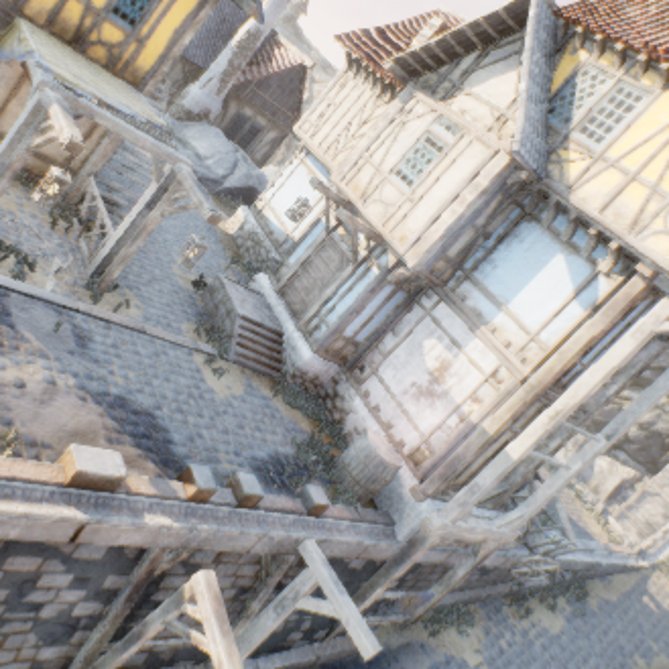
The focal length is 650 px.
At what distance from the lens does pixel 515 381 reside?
13.1 metres

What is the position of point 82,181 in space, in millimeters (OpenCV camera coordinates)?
(-5671, -3430, 13730)

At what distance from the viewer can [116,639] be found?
33.2ft

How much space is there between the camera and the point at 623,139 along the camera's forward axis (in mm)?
12314

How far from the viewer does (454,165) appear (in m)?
13.8

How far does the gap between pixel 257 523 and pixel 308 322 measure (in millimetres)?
5834

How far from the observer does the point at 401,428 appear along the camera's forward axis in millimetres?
14400

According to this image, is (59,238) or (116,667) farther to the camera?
(59,238)

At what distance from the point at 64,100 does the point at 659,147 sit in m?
10.4

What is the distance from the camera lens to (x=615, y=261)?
12386mm

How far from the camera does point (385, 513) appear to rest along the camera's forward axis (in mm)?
13735

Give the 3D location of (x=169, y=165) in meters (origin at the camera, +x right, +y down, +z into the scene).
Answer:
(-3.11, -3.19, 11.61)

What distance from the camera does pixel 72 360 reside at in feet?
33.0

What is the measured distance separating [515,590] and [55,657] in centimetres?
1364

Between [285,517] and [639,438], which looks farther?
[639,438]

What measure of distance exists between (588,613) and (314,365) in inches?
495

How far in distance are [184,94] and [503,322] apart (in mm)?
17490

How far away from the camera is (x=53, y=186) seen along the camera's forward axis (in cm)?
864

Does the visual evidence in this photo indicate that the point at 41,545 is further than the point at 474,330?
No

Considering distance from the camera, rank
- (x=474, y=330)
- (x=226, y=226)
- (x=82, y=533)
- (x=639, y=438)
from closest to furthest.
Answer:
(x=82, y=533), (x=474, y=330), (x=226, y=226), (x=639, y=438)

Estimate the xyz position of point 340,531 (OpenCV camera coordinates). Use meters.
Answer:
(0.03, 3.34, 12.27)

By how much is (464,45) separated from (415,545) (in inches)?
424

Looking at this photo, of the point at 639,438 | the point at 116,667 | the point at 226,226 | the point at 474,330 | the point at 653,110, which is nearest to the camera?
the point at 116,667
